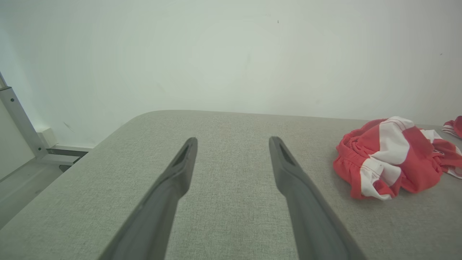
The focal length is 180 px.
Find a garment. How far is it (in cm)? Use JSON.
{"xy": [395, 155], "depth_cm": 23.0}
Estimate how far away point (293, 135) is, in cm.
38.1
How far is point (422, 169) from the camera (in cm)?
23.0
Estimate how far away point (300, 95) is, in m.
0.633
